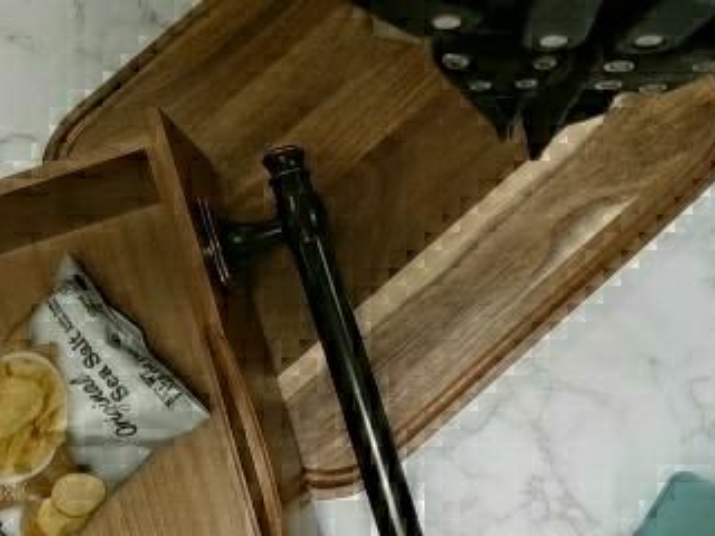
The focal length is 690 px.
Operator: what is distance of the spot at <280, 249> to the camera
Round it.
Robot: The spot at <280, 249> sits about 44 cm away.
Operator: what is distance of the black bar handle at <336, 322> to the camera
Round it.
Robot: The black bar handle at <336, 322> sits about 37 cm away.
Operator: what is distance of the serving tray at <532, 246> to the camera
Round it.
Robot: The serving tray at <532, 246> sits about 43 cm away.
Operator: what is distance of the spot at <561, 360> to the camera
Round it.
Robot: The spot at <561, 360> sits about 43 cm away.
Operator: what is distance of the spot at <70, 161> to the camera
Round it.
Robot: The spot at <70, 161> sits about 36 cm away.
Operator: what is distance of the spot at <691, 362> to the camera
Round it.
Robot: The spot at <691, 362> sits about 42 cm away.
